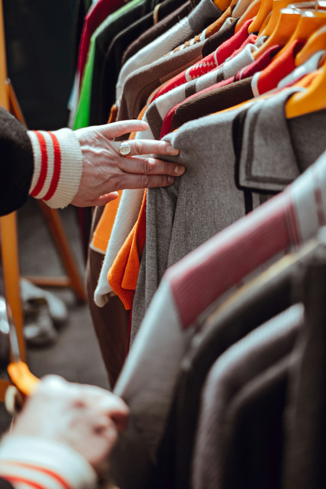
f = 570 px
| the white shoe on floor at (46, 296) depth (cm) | 144.8 |
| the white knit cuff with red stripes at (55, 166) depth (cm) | 60.7 |
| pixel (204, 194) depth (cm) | 52.9 |
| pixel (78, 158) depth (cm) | 61.5 |
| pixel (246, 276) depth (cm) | 39.2 |
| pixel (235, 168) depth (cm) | 49.2 |
